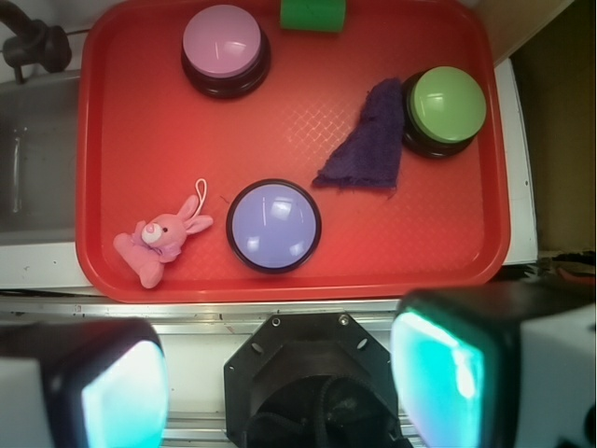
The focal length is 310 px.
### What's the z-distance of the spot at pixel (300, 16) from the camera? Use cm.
28.7 centimetres

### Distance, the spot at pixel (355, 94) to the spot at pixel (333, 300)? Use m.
0.200 metres

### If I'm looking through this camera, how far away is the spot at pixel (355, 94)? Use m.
0.300 metres

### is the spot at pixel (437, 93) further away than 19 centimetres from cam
yes

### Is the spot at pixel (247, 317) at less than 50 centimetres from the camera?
yes

